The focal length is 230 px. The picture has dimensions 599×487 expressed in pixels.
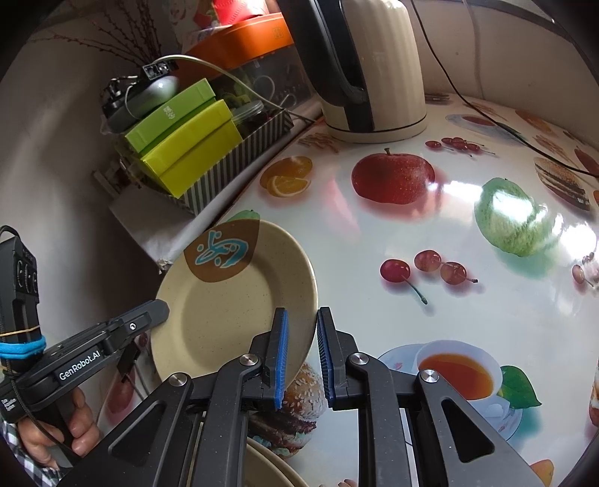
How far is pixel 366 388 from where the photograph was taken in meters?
0.064

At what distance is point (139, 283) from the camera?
32.71 inches

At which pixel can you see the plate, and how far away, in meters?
[232,300], 0.161 meters

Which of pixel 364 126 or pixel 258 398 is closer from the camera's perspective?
pixel 258 398

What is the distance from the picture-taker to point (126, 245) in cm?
74.8

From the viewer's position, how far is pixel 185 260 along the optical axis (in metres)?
0.188

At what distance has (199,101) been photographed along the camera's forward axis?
0.263 metres

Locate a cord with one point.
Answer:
[469,104]

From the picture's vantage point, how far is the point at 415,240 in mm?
153

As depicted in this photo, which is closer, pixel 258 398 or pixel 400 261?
pixel 258 398

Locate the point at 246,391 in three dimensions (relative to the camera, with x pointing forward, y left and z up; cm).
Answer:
(6.7, 1.8, -4.6)

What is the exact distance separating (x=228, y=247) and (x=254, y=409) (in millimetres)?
137

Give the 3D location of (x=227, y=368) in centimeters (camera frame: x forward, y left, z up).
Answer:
(7.3, 2.6, -4.1)

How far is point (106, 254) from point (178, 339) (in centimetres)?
86.0

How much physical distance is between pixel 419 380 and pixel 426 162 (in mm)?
208

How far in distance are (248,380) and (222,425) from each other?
0.025 metres

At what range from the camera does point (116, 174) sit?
23.94 inches

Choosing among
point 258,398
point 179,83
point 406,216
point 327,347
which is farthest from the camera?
point 179,83

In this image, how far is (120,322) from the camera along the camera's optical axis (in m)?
0.119
